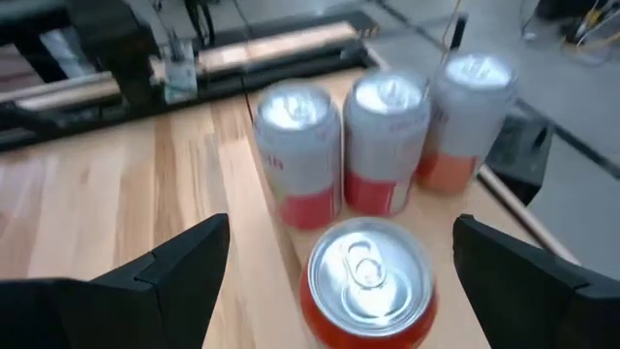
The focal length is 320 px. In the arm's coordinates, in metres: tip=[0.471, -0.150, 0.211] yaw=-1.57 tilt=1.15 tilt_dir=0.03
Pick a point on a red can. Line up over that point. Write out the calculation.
Red can: pixel (368, 281)
Where the gripper would land: (343, 310)
Gap right in the picture ≈ 0.014 m
Gap up in the picture ≈ 0.014 m
Picture right, in the arm's axes = (cos(yaw), sin(yaw)) = (cos(-1.57), sin(-1.57)) = (0.001, -1.000)
Picture up, in the arm's axes = (-sin(yaw), cos(yaw)) = (1.000, 0.001)
Move = gap right * picture right + gap up * picture up = 0.014 * (0.001, -1.000) + 0.014 * (1.000, 0.001) = (0.014, -0.014) m
Goal = tip + move = (0.471, -0.150) + (0.014, -0.014) = (0.485, -0.164) m
Distance to move = sqrt(0.014^2 + (-0.014)^2) = 0.01980 m
Lined up before moving (within 0.02 m)? 0.01980 < 0.02, so yes
